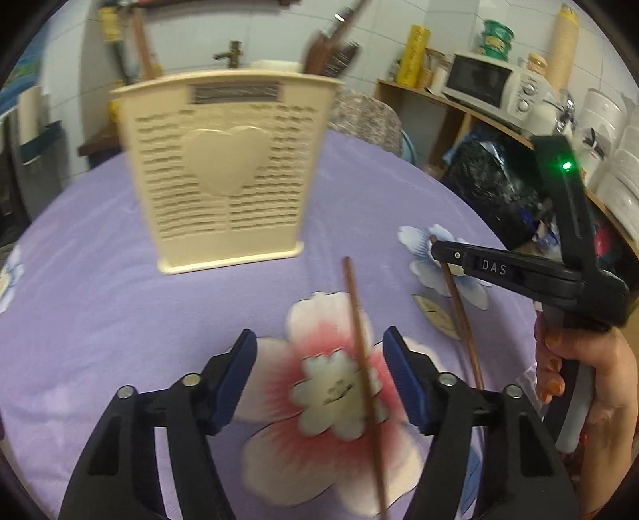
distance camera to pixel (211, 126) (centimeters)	11.4
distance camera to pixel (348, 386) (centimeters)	15.1
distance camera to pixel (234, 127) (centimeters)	12.1
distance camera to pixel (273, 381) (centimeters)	14.5
